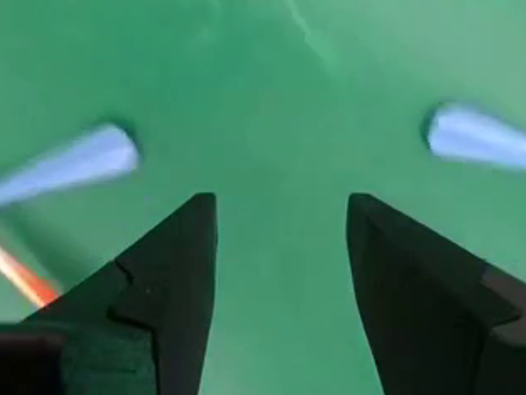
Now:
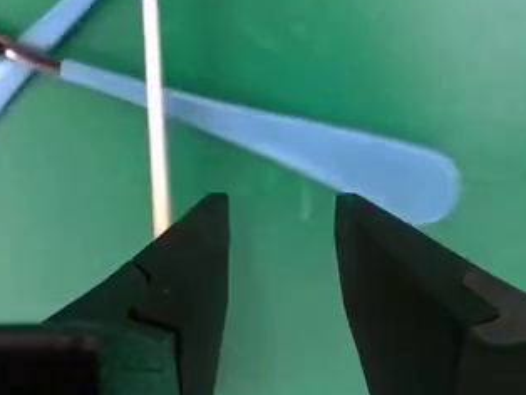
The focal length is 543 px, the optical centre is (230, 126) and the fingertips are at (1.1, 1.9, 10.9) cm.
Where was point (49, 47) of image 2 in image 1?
out of view
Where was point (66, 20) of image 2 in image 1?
out of view
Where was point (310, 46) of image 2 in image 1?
[3, 121]
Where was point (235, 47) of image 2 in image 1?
out of view
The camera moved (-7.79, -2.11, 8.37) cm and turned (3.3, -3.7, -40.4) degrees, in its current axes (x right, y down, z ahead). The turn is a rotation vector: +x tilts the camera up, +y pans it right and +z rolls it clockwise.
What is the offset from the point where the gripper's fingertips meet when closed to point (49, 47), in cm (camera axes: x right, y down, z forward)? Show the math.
In image 1: out of view, so can't triangulate
Depth by eye ~ 14.2 cm
Right of the camera = (x - centre x) * depth / focal length = (49 - 230) * 14.2 / 543 = -4.7 cm
Down from the camera = (y - centre y) * depth / focal length = (47 - 126) * 14.2 / 543 = -2.1 cm
Offset = (right, down, depth) - fingertips = (-4.7, -2.1, 14.2) - (1.1, 1.9, 10.9) = (-5.8, -4.0, 3.3) cm
Between the fingers? no
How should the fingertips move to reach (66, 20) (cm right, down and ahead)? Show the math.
In image 1: out of view, so can't triangulate
Depth by eye ~ 13.8 cm
Right of the camera = (x - centre x) * depth / focal length = (66 - 230) * 13.8 / 543 = -4.2 cm
Down from the camera = (y - centre y) * depth / focal length = (20 - 126) * 13.8 / 543 = -2.7 cm
Offset = (right, down, depth) - fingertips = (-4.2, -2.7, 13.8) - (1.1, 1.9, 10.9) = (-5.3, -4.6, 2.9) cm
Between the fingers? no
